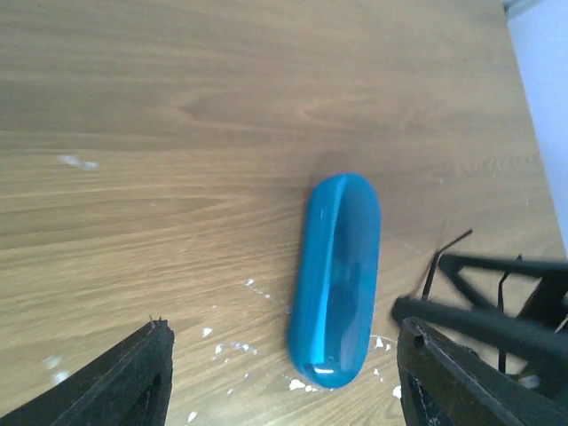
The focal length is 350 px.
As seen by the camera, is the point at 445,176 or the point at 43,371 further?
the point at 445,176

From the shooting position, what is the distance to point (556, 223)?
540 mm

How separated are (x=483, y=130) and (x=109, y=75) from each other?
0.454 metres

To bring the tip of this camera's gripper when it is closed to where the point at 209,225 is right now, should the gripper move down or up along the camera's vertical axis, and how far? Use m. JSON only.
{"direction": "up", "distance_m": 0.028}

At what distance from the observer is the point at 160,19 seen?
0.252 metres

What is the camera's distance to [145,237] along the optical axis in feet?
0.733

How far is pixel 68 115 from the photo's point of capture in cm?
21.1

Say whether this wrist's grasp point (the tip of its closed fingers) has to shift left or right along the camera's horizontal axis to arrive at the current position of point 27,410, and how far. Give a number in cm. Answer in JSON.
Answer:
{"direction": "left", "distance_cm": 4.1}

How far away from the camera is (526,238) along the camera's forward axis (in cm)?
48.2

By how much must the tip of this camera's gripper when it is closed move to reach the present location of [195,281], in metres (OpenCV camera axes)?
(-0.060, 0.010, 0.140)

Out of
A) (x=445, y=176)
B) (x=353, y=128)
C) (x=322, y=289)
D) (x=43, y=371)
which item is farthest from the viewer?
(x=445, y=176)

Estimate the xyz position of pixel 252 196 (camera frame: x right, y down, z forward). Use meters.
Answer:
(-0.023, -0.015, 0.268)

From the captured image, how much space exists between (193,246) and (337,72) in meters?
0.221

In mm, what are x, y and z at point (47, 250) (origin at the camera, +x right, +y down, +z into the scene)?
(-133, 19, 195)

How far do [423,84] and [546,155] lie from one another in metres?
0.346

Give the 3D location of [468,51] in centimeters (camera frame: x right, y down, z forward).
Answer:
(25.8, -23.1, 48.0)

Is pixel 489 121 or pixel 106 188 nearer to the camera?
pixel 106 188

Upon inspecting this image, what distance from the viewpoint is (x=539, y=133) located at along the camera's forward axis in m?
0.600

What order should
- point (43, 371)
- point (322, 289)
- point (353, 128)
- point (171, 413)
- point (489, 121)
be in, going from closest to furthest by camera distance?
1. point (43, 371)
2. point (171, 413)
3. point (322, 289)
4. point (353, 128)
5. point (489, 121)

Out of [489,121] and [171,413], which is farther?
[489,121]

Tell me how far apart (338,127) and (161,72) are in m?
0.161

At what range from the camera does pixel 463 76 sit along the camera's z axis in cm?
46.2

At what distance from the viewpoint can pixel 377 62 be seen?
0.372 metres

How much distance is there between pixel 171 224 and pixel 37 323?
91 millimetres

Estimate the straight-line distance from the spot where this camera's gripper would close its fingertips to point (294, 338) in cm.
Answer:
16.8

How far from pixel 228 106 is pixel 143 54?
0.068m

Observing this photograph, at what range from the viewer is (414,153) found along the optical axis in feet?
1.245
